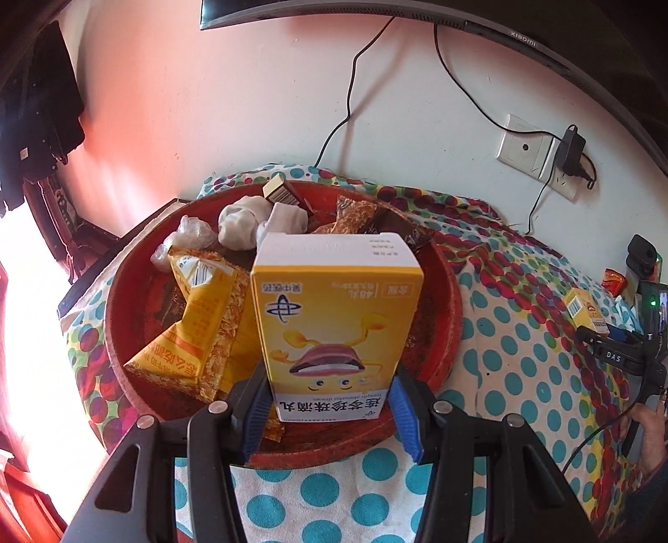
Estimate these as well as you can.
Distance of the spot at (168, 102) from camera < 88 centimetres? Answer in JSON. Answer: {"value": true}
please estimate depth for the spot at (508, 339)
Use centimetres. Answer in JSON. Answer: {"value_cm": 21.7}
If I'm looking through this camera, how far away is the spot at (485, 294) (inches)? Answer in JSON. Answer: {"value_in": 10.2}
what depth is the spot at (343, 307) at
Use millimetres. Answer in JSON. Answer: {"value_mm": 76}
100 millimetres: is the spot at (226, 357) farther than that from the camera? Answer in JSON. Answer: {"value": true}
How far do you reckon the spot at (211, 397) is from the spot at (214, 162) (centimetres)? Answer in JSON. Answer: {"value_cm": 57.3}
